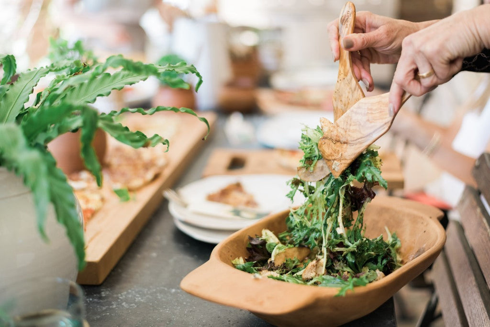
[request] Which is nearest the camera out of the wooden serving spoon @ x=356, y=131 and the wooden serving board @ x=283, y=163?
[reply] the wooden serving spoon
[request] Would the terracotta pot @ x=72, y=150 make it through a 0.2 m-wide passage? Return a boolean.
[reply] true
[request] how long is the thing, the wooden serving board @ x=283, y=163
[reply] 0.43 m
